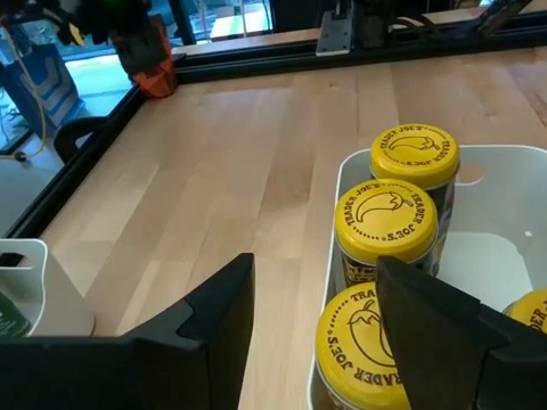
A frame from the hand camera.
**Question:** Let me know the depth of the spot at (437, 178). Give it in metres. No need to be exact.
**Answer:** Maybe 0.20 metres.

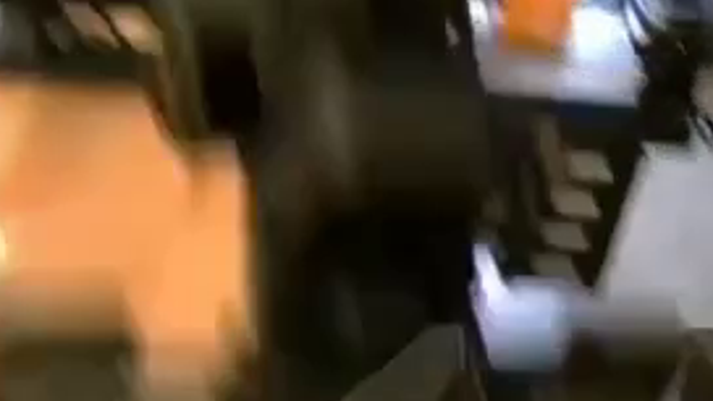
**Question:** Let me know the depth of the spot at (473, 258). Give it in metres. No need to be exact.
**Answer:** Maybe 0.23 metres.

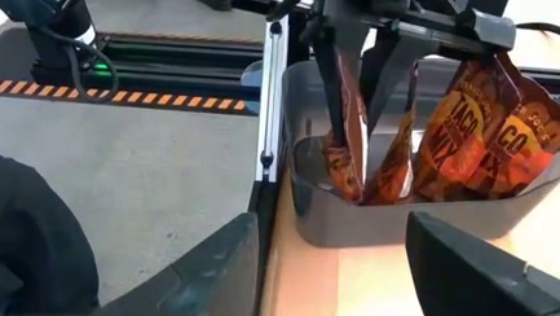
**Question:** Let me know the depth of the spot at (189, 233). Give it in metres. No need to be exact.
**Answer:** Maybe 1.29 metres.

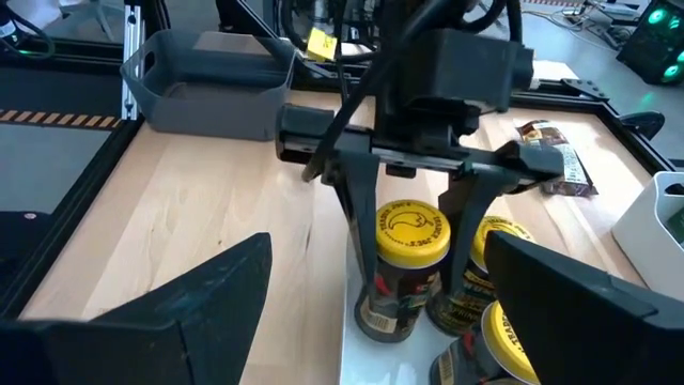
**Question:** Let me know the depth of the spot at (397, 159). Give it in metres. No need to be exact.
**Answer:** Maybe 0.22 metres.

